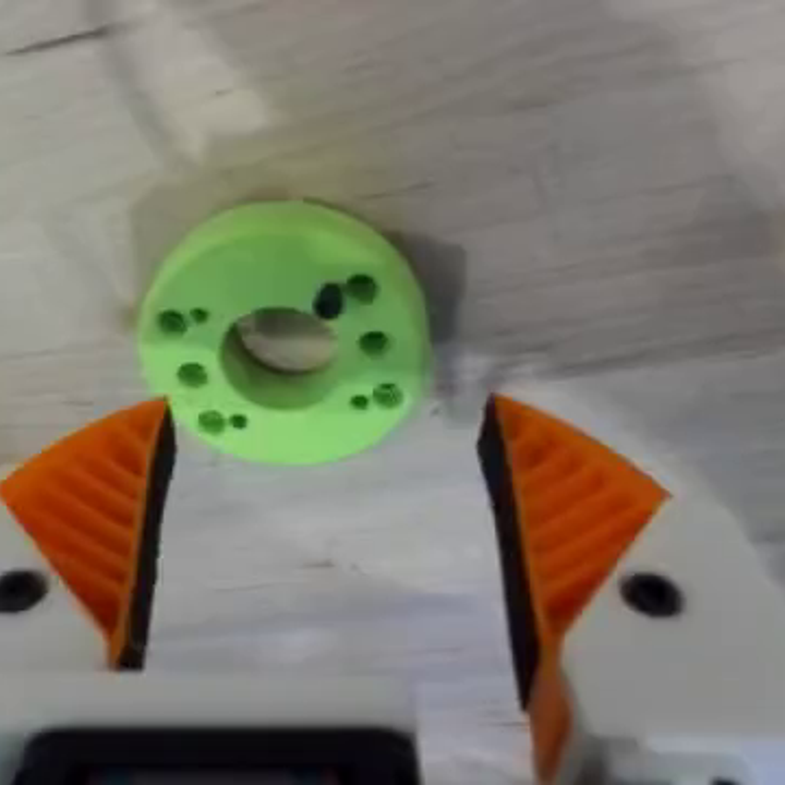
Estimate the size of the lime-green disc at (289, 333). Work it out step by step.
Physical span ≈ 8.6 cm
Edges: (138, 333), (426, 333)
Apparent span = 426 - 138 = 288 px
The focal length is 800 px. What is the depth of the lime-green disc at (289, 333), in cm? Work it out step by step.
Distance = focal length × physical span / apparent span = 800 × 8.6 / 288 = 23.9 cm
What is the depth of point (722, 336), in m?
0.248
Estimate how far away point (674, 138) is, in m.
0.215
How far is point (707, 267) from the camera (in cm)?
23.5
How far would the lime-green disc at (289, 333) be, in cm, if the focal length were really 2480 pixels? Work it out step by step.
Distance = focal length × physical span / apparent span = 2480 × 8.6 / 288 = 74.1 cm
